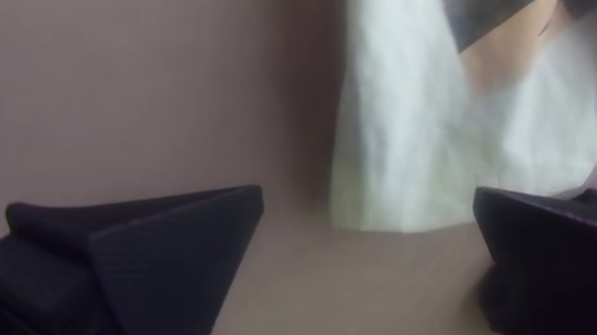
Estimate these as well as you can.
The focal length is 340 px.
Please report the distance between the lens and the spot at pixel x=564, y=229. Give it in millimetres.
54mm
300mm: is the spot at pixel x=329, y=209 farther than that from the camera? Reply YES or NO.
NO
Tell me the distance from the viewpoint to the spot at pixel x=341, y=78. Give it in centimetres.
15.9cm
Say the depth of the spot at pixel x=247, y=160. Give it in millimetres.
168mm
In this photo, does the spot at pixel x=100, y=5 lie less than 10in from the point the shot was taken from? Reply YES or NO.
YES
